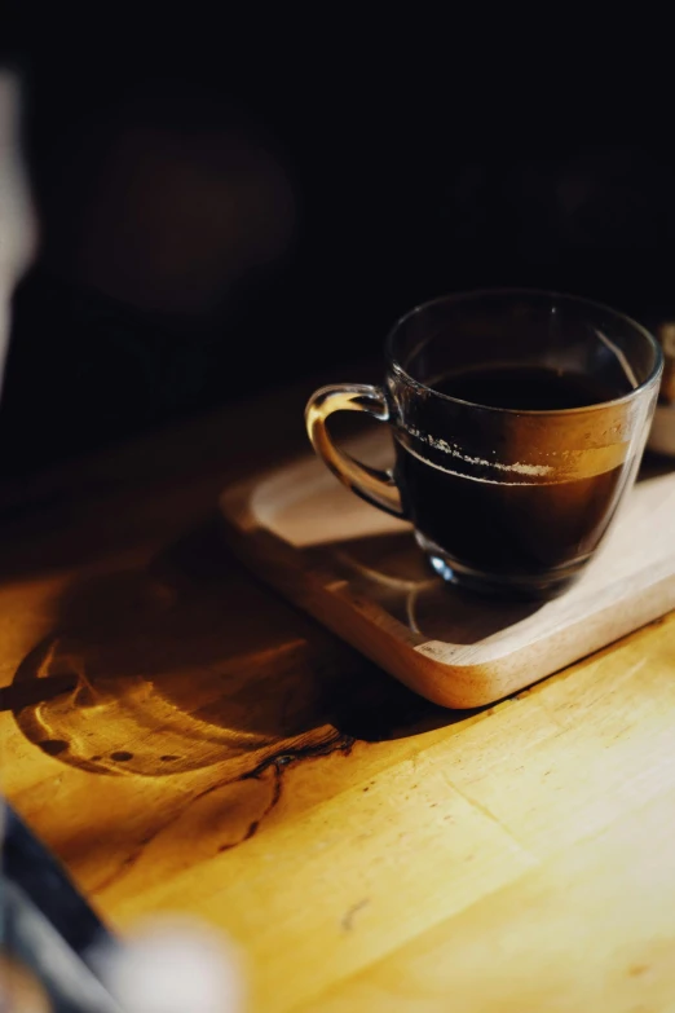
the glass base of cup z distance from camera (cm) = 50
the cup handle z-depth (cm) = 52
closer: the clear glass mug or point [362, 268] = clear glass mug
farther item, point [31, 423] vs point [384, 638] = point [31, 423]
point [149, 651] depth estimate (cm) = 50
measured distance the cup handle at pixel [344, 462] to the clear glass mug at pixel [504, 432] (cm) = 7
